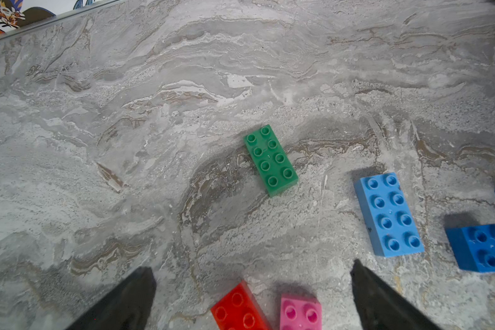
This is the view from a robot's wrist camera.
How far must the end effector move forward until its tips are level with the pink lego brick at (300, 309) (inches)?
About 1.4 in.
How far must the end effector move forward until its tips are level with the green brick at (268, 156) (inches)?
About 5.1 in.
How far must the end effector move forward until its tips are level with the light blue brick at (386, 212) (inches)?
About 3.2 in.
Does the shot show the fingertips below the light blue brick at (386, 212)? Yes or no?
Yes.
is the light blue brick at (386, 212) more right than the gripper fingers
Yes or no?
Yes.
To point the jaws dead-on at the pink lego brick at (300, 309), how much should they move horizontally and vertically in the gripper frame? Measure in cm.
Right: 3.7 cm, then down: 8.6 cm.
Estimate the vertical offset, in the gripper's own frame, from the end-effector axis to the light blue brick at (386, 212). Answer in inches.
Down: 1.3 in.
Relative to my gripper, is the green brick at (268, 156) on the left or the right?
Right.
